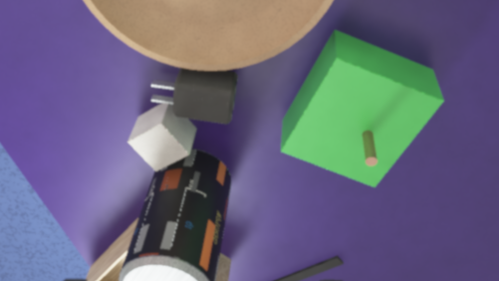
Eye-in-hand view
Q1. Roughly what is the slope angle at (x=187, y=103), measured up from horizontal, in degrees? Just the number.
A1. 0

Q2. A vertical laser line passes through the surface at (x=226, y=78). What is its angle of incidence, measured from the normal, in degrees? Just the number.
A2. 90

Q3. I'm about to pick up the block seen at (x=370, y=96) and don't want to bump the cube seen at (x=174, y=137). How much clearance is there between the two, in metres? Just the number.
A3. 0.069

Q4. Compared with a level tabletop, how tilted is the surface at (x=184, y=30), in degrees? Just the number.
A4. 27

